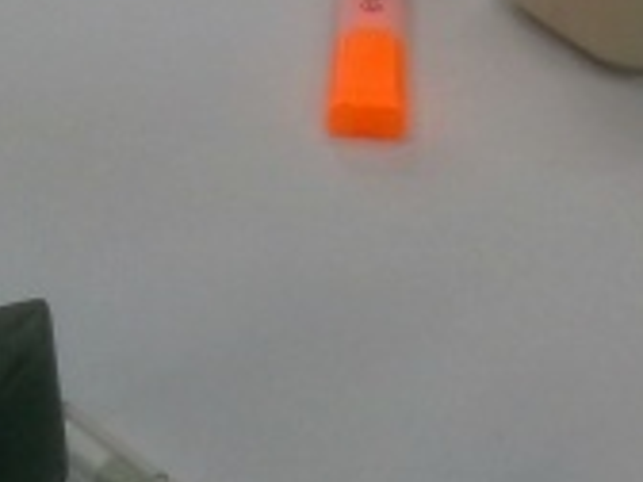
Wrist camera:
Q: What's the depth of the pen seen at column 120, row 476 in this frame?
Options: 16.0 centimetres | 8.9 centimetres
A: 16.0 centimetres
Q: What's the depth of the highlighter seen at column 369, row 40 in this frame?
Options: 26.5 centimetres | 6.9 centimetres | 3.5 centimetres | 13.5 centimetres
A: 26.5 centimetres
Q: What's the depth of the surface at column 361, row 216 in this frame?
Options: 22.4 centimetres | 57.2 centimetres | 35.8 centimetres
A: 22.4 centimetres
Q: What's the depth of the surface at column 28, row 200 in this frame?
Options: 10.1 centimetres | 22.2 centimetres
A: 22.2 centimetres
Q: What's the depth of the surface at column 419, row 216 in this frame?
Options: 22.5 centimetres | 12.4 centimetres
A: 22.5 centimetres
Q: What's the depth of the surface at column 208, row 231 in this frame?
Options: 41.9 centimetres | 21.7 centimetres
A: 21.7 centimetres
